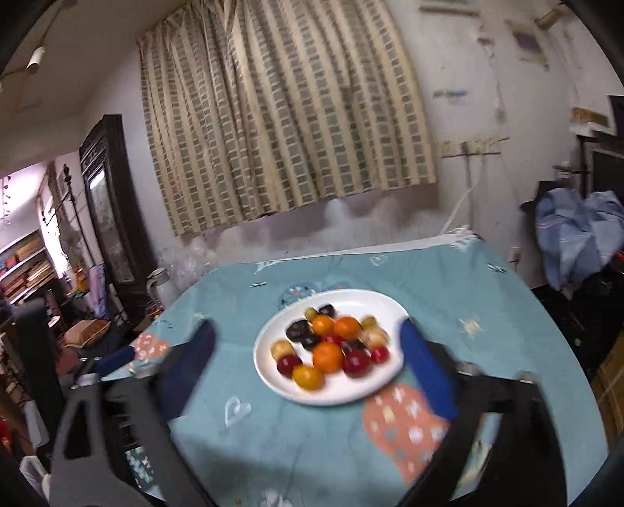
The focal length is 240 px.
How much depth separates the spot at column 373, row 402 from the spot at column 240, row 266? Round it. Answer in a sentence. The spot at column 240, row 266 is farther by 55 centimeters.
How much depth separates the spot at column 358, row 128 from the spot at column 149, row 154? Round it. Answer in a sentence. The spot at column 149, row 154 is farther by 31 centimeters.
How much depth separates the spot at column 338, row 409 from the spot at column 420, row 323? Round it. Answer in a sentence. The spot at column 420, row 323 is farther by 9 centimeters.
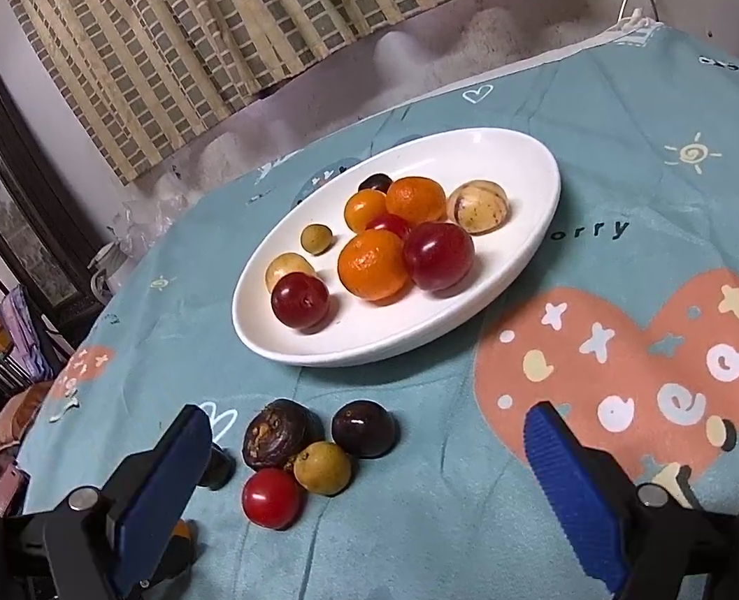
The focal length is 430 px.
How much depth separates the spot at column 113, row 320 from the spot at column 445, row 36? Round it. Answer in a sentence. The spot at column 445, row 36 is farther by 35 centimeters.
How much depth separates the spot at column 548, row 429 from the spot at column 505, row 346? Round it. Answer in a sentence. The spot at column 505, row 346 is farther by 11 centimeters.
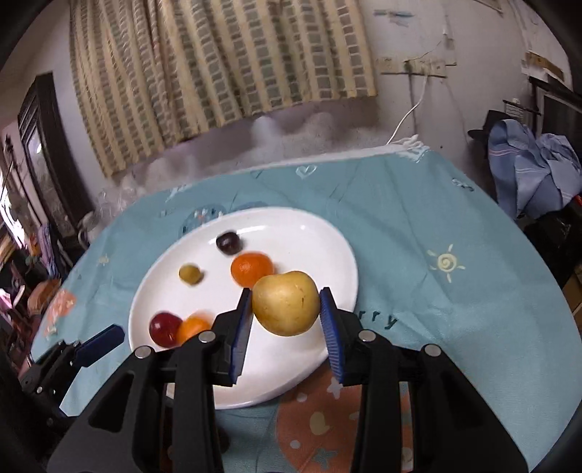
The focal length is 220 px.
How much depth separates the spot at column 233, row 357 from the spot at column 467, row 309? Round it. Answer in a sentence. The spot at column 467, row 309 is farther by 7 centimeters.
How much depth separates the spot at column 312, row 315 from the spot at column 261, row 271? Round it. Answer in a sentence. The spot at column 261, row 271 is farther by 11 centimeters.
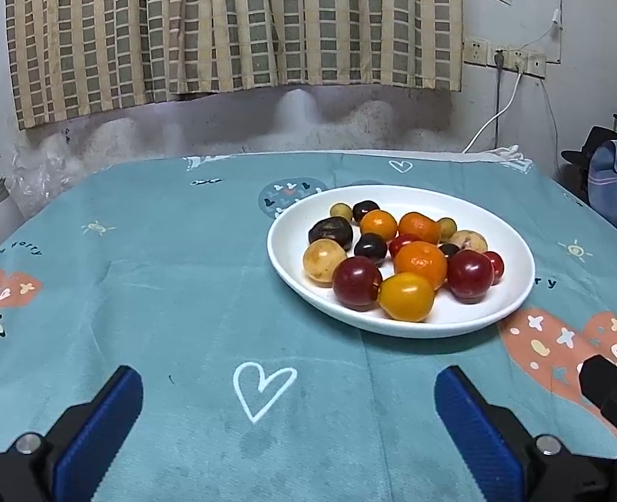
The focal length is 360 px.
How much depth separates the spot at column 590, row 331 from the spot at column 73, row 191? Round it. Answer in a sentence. The spot at column 73, row 191 is farther by 30 centimeters.
